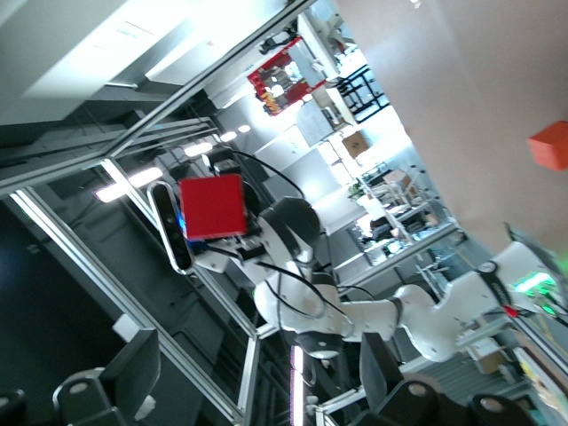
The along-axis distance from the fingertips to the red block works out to 152 millimeters.
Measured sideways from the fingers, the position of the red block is 53 millimeters to the left.
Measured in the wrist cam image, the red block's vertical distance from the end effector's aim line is 50 millimeters up.
